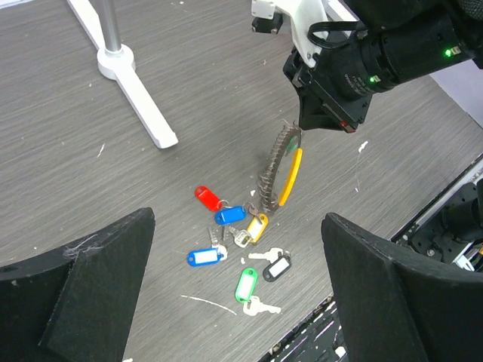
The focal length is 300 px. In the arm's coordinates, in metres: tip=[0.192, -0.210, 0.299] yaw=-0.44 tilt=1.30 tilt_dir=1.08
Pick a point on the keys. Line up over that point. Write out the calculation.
Keys: pixel (231, 215)
Spot straight below the gripper: (201, 275)
Error right in the image ~ 0.039 m
Error up in the image ~ 0.087 m
Image right, in the arm's axes = (cos(yaw), sin(yaw)) = (cos(-0.44), sin(-0.44)) = (0.905, -0.426)
Image up, in the arm's axes = (-sin(yaw), cos(yaw)) = (0.426, 0.905)
Move = error right * image right + error up * image up = 0.039 * (0.905, -0.426) + 0.087 * (0.426, 0.905) = (0.072, 0.062) m
Goal = tip + move = (0.192, -0.210) + (0.072, 0.062) = (0.264, -0.148) m
Distance to move = sqrt(0.072**2 + 0.062**2) = 0.095 m
Lined up before moving (within 0.02 m)? 0.095 >= 0.02, so no
